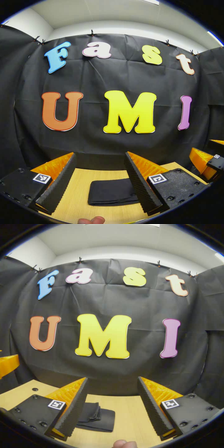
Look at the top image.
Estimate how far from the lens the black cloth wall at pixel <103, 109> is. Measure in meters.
0.626 m.
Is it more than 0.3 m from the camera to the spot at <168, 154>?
Yes.
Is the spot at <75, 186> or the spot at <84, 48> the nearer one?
The spot at <75, 186>.
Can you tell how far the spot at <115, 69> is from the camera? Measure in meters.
0.648 m.
